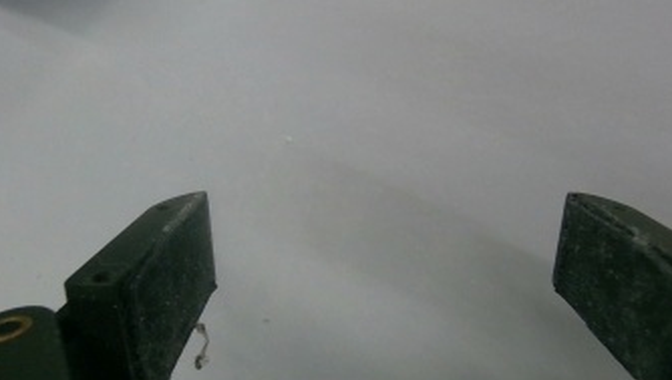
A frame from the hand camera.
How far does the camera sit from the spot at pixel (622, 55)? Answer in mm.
127 millimeters

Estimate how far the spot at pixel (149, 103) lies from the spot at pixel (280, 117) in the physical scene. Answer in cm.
5.5 centimeters

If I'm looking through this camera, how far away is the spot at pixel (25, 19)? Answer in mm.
203 millimeters

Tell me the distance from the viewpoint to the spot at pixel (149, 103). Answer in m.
0.168 meters

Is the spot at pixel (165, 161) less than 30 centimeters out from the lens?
yep

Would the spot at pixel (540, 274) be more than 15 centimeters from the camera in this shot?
nope

